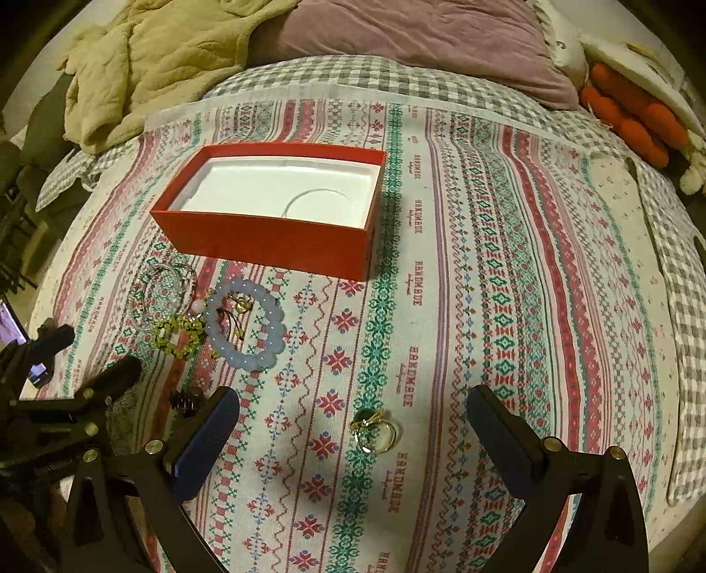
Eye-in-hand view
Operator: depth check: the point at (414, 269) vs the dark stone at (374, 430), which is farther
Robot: the point at (414, 269)
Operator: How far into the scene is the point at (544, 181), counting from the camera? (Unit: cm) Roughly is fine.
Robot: 25cm
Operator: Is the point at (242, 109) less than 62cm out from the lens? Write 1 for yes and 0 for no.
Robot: 1
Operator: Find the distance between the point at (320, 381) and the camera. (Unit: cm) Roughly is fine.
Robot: 17cm
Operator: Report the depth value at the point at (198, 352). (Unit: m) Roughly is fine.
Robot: 0.18m
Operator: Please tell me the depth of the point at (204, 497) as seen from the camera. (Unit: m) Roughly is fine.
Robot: 0.13m
